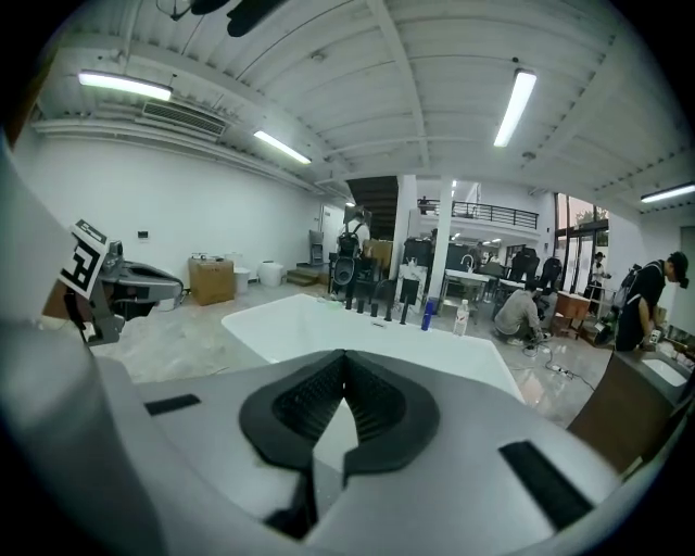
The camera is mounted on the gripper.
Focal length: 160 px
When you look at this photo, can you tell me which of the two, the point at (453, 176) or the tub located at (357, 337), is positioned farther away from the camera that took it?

That's the point at (453, 176).

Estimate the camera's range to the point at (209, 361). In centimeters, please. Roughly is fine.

Looks like 96cm.

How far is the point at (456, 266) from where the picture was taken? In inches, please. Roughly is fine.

About 99in from the camera.

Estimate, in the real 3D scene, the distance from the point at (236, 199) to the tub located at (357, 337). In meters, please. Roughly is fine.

Around 3.38m.

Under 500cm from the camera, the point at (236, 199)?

Yes.

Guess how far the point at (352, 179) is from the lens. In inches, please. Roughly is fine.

Roughly 130in from the viewpoint.

